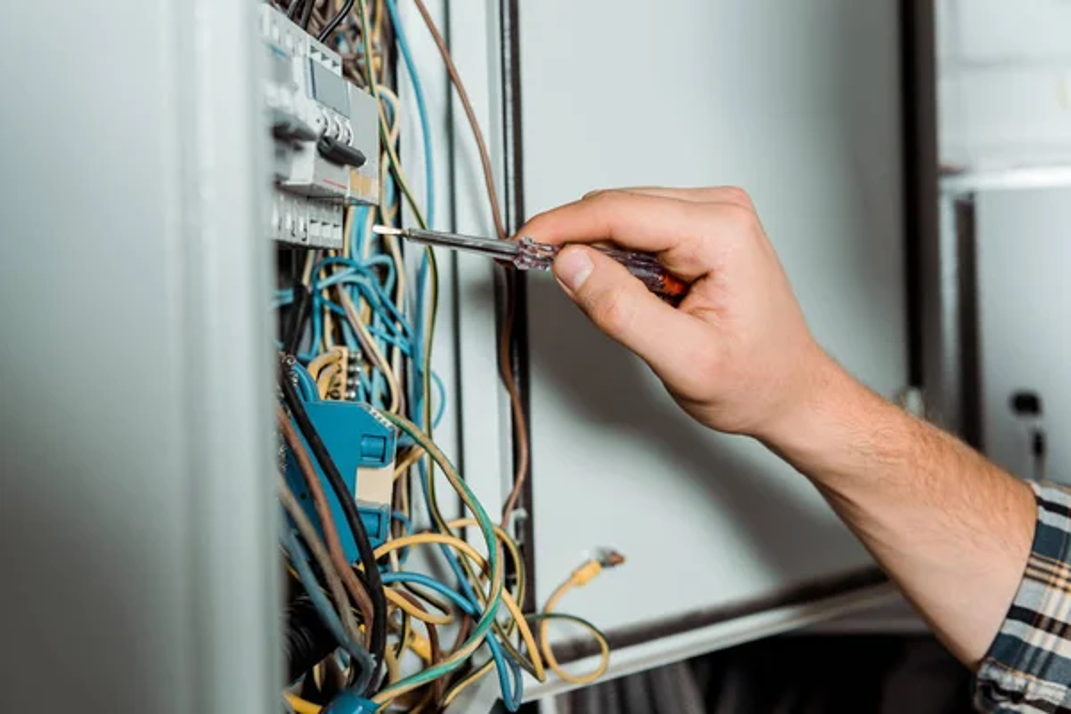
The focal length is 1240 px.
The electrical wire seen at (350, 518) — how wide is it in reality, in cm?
I'd estimate 0.6 centimeters.
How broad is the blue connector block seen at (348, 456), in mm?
60 millimeters, roughly.
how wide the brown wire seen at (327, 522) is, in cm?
About 0.6 centimeters.
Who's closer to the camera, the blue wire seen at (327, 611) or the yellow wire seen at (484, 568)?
The blue wire is nearer the lens.
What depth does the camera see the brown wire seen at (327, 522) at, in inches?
About 22.7 inches.
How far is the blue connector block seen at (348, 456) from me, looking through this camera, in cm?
The camera is 69.4 centimeters from the blue connector block seen at (348, 456).
